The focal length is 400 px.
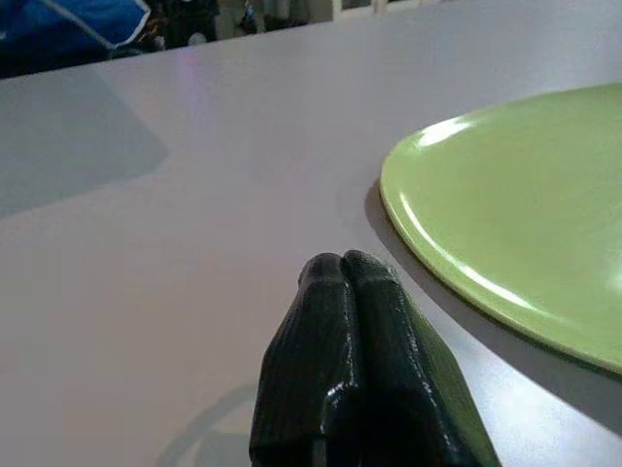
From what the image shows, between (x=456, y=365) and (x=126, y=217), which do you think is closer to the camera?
(x=456, y=365)

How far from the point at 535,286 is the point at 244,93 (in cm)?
31.8

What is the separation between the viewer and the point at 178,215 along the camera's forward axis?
0.219 meters

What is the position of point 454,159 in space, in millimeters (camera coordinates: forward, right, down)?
(228, 81, -43)

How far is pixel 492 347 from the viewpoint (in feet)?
0.444

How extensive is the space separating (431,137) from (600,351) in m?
0.158

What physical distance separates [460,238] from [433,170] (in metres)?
0.058

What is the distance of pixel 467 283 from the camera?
0.509 feet

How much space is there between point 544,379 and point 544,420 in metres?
0.014

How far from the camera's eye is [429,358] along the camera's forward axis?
0.063m

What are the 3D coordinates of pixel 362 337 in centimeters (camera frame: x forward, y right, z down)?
(6.7, 0.8, 1.8)

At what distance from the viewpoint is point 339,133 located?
0.289 m

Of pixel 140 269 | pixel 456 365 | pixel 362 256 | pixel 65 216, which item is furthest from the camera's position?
pixel 65 216

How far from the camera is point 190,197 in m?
0.233

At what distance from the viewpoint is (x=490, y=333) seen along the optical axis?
0.140 metres

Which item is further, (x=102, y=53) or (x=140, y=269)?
(x=102, y=53)

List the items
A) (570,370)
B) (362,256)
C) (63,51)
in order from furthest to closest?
(63,51)
(570,370)
(362,256)

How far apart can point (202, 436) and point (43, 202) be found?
7.76 inches

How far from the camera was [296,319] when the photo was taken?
2.82 inches

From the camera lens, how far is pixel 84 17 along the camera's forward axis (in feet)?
2.040

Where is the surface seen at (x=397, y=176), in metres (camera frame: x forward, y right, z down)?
(0.221, 0.047, -0.032)

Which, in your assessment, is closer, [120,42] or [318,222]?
[318,222]

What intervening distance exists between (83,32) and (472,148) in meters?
0.666
